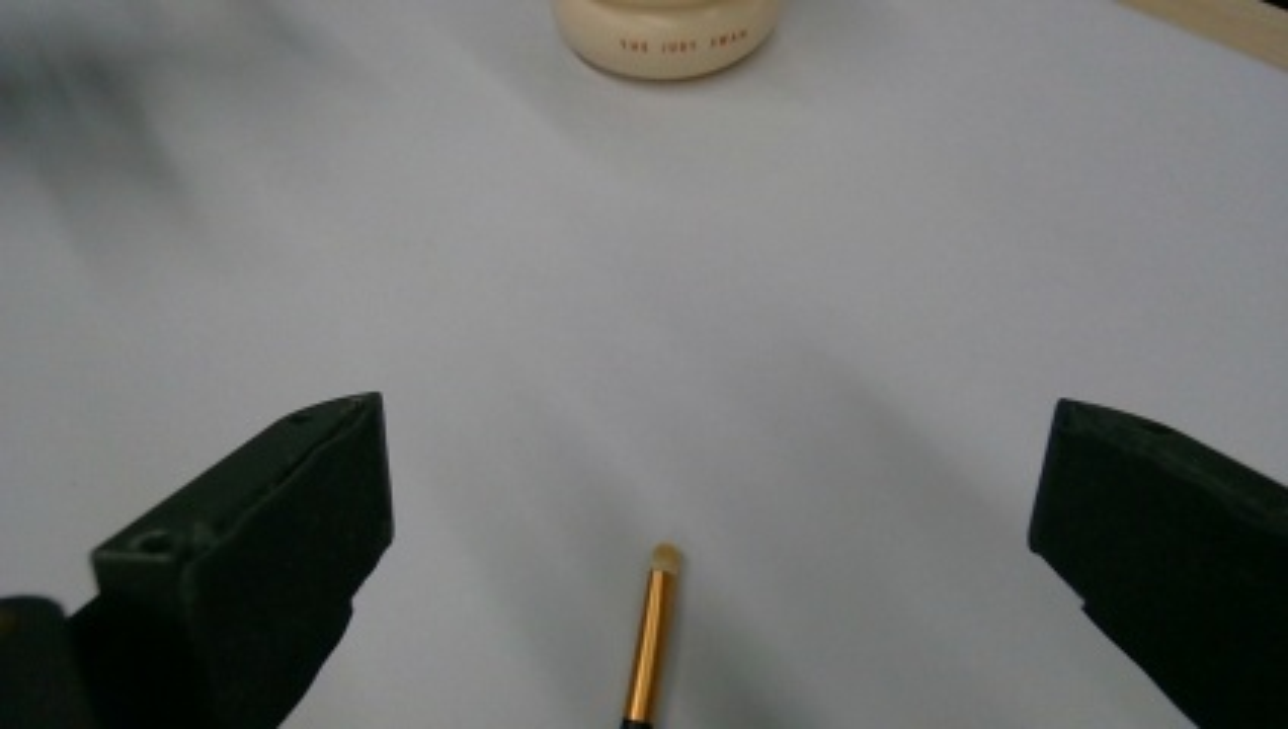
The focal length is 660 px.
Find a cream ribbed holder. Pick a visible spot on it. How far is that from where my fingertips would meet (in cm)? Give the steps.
Where the fingertips would meet: pixel (695, 402), depth ≈ 11.2 cm
Cream ribbed holder: pixel (651, 37), depth ≈ 26.6 cm
Forward = object depth - fingertip depth = 26.6 - 11.2 = 15.4 cm
Right of the fingertips ≈ -0.5 cm
Down from the fingertips ≈ -13.8 cm
Distance = √(forward² + right² + down²) = √(15.4² + (-0.5)² + (-13.8)²) = 20.7 cm
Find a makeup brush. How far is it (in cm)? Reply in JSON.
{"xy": [663, 569], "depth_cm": 17.5}
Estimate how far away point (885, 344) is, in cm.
21.1
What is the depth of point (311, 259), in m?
0.244
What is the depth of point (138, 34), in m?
0.329
